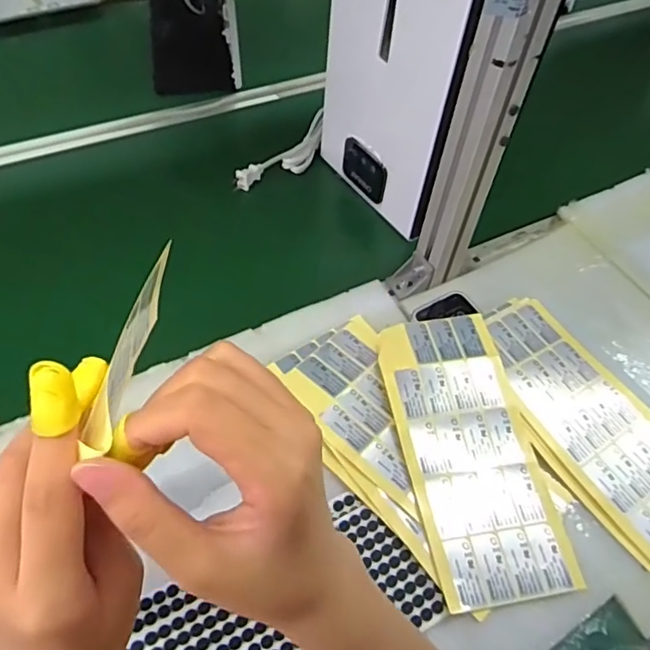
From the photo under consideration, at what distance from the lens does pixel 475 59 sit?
47.4 cm

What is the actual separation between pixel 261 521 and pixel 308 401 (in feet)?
1.157

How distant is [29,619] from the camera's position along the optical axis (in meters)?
0.186

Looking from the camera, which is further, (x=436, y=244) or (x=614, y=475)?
(x=436, y=244)

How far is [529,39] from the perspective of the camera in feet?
1.459

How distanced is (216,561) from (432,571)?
1.039 feet

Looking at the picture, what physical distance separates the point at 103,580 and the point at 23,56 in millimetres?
1084

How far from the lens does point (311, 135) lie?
809 mm

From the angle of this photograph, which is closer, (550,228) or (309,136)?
(550,228)

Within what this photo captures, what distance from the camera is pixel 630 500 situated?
0.513 meters

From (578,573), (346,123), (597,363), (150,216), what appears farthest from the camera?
(150,216)

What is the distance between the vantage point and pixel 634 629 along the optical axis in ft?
1.488

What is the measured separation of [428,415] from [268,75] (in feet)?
2.432

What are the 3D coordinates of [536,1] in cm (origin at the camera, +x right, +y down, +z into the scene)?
(15.7, -24.0, 41.7)

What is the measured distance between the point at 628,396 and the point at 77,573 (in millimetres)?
567

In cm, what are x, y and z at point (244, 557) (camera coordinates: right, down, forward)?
(-2.9, 8.5, 20.2)

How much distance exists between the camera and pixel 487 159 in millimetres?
535

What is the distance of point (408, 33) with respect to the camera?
22.60 inches

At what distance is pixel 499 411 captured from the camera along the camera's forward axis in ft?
1.789

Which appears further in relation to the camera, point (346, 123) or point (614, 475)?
point (346, 123)

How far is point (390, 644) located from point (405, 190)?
51.8 centimetres

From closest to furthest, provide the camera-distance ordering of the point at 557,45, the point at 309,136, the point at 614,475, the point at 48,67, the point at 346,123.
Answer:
the point at 614,475
the point at 346,123
the point at 309,136
the point at 48,67
the point at 557,45

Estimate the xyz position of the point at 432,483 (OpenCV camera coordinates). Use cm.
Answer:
(9.8, 14.4, 50.5)
